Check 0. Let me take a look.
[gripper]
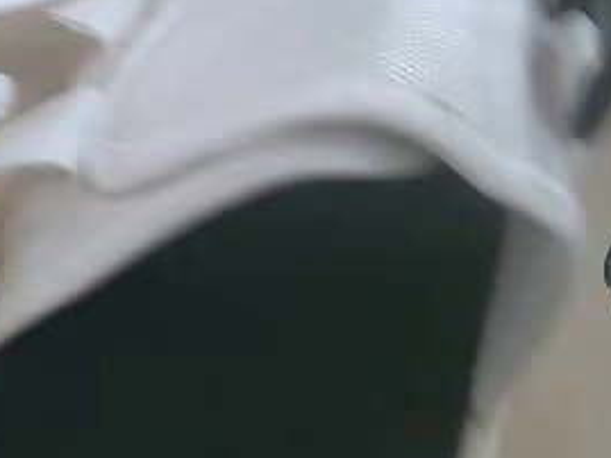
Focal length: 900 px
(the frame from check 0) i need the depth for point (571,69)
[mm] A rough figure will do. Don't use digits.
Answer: One hundred fifty-eight millimetres.
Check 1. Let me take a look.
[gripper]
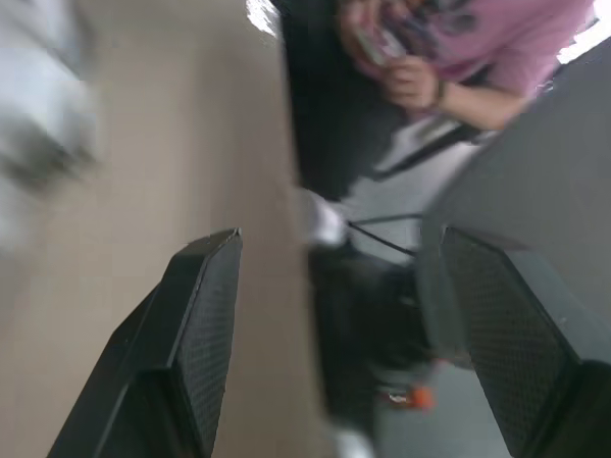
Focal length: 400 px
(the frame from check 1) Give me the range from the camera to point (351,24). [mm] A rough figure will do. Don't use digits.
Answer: Six hundred eighty-nine millimetres.
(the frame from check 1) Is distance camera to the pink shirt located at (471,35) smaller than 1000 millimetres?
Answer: Yes.
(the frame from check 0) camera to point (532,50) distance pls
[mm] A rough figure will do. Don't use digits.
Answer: One hundred fifty-seven millimetres.
